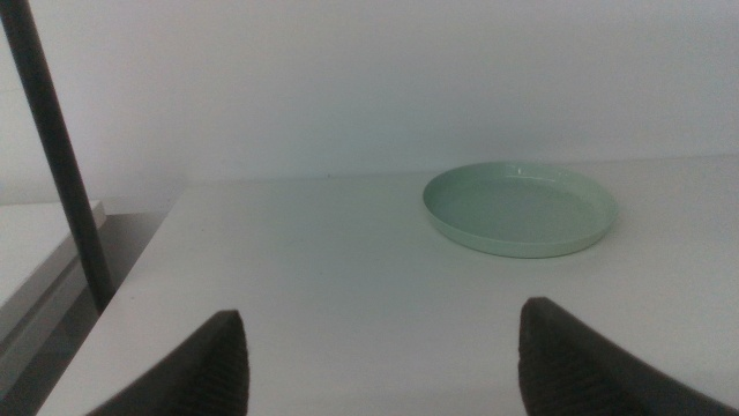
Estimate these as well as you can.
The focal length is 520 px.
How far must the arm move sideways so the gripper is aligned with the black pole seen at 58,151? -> 22.6 cm to the left, more or less.
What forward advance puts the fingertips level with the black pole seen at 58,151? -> Around 26.7 cm to go.
